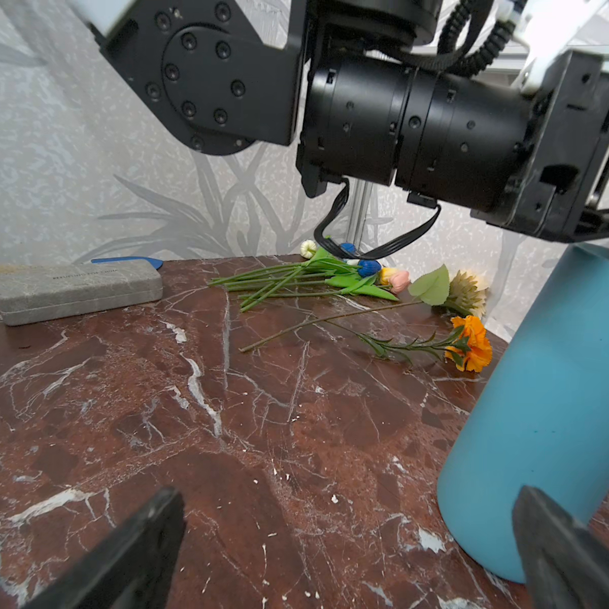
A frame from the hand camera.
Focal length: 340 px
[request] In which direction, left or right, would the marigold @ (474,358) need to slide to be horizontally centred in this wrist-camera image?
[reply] left
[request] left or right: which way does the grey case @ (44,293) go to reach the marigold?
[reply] right
